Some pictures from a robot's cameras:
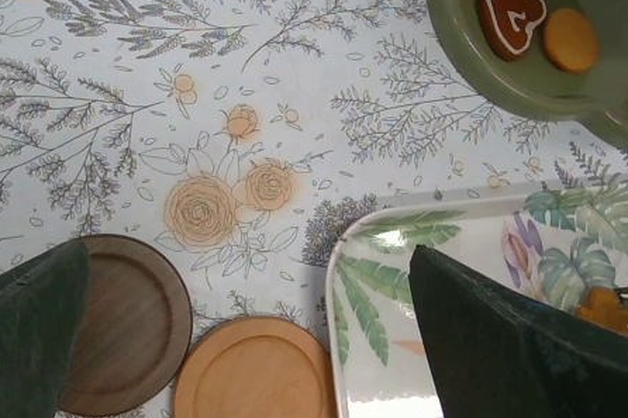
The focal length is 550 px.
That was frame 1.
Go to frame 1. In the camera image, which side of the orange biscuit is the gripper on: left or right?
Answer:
left
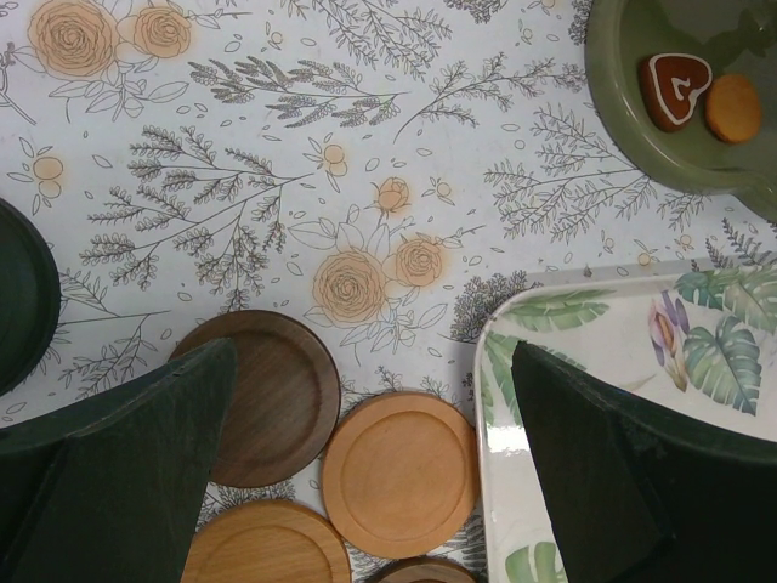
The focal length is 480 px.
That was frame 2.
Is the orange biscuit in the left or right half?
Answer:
right
